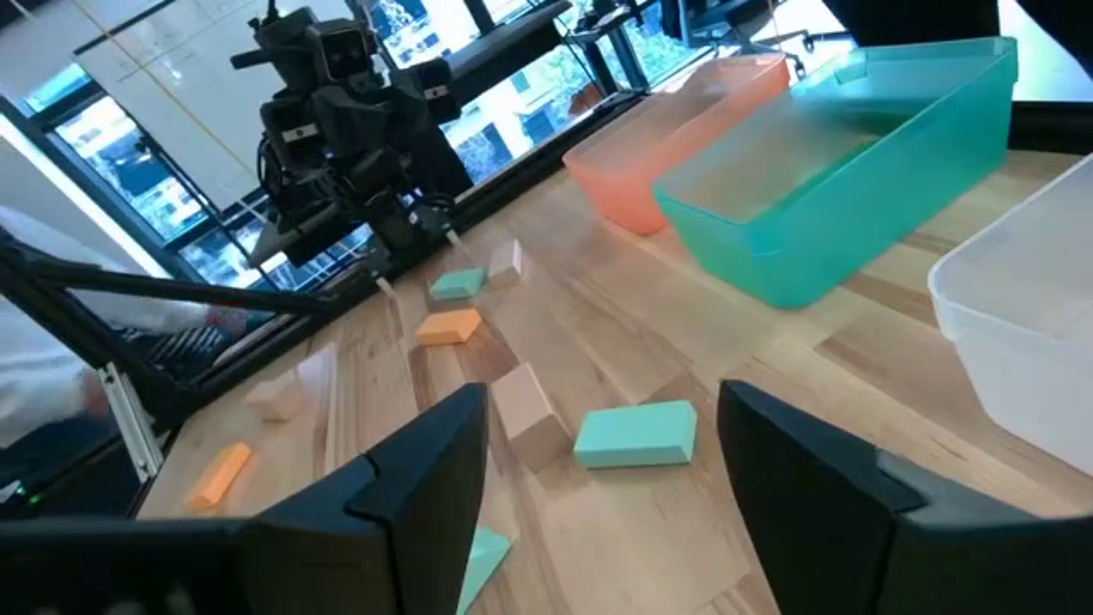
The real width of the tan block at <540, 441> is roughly 3 centimeters.
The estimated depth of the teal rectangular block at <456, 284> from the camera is 58 centimeters.
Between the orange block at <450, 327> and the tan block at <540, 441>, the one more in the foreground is the tan block.
